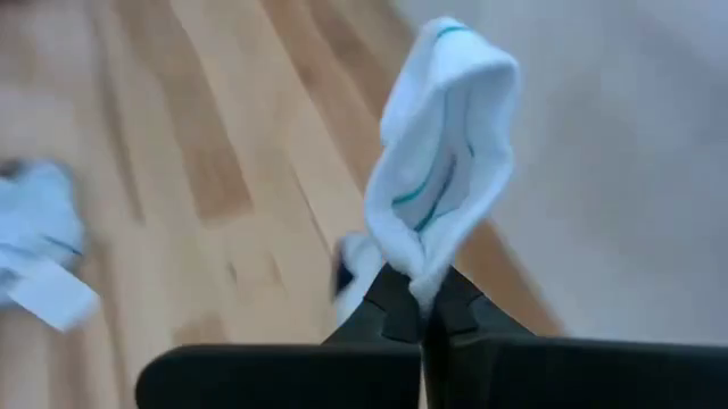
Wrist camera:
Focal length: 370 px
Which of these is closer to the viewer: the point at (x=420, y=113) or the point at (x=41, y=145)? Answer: The point at (x=420, y=113).
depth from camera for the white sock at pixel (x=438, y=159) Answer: 8.9 centimetres.
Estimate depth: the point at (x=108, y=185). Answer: 33.2 centimetres.
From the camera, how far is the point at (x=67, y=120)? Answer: 36.6 centimetres.
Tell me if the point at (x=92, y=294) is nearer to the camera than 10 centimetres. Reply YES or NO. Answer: NO.
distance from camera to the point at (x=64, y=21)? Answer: 43.2 centimetres.
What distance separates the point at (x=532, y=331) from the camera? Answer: 26.3 centimetres.
